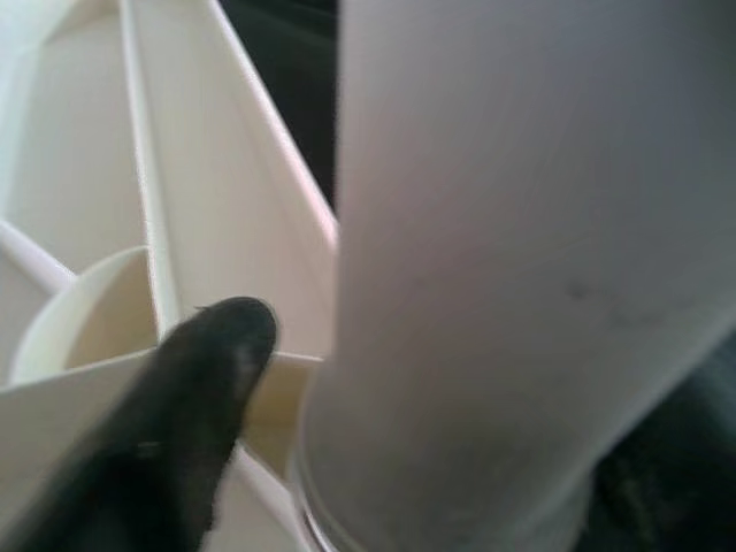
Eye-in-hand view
1. in the picture how much farther away the spot at (192, 403) is than the spot at (589, 130)
Report lengths in inches. No need to be exact. Write numbers in words.
one inch
2. How far away from the viewer does the spot at (682, 306) sit? Report lengths in inches. No need to be exact. Write numbers in words.
two inches
3. How much distance separates the camera from the spot at (466, 319)? Report lengths in inches. No need to be exact. Write numbers in words.
two inches
4. Depth reading at the spot at (475, 227)? Report lengths in inches. No need to be exact. Write numbers in words.
two inches
5. How much distance separates the camera from the spot at (623, 357)? Report lengths in inches. No need to be exact. Write numbers in words.
two inches
6. Please give distance of the spot at (475, 227) from the spot at (192, 403). Report lengths in inches. No need to be exact. Write numbers in words.
two inches
